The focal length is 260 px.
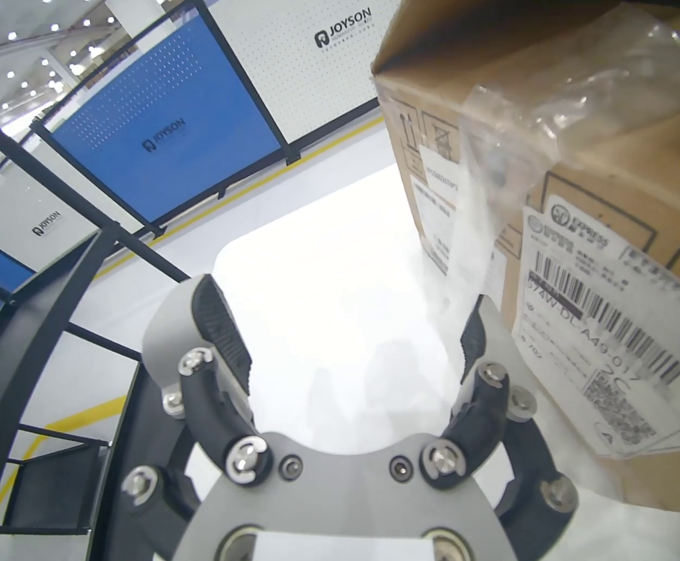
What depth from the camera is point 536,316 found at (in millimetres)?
118

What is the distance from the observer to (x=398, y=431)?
18.5cm

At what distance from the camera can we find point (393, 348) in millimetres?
225

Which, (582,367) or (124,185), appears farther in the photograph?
(124,185)

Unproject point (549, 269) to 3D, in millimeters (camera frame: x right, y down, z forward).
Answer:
(78, -4, 94)

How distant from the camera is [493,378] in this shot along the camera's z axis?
0.269 feet

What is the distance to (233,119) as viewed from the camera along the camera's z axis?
198.4 cm

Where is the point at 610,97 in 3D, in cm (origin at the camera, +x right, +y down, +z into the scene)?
(7.7, -5.3, 6.5)

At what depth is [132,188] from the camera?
214.2cm

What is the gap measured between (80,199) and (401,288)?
1.750ft

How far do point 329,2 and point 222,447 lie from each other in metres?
2.398

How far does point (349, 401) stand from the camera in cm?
21.3

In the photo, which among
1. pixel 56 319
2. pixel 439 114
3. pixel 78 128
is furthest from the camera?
pixel 78 128

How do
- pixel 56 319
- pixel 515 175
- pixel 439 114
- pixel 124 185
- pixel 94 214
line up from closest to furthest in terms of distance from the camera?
pixel 515 175 → pixel 439 114 → pixel 56 319 → pixel 94 214 → pixel 124 185

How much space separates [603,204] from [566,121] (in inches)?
1.10

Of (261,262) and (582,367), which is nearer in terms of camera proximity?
(582,367)

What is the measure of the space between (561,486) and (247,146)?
8.301ft

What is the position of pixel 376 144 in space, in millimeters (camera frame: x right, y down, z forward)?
(261, -967, 1856)

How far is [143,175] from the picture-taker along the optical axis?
2.095 metres

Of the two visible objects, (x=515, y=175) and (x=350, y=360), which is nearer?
(x=515, y=175)

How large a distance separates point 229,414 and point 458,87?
0.470ft

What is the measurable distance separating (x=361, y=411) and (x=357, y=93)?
2.412 meters

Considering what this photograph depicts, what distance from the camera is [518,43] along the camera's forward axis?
10.4 cm
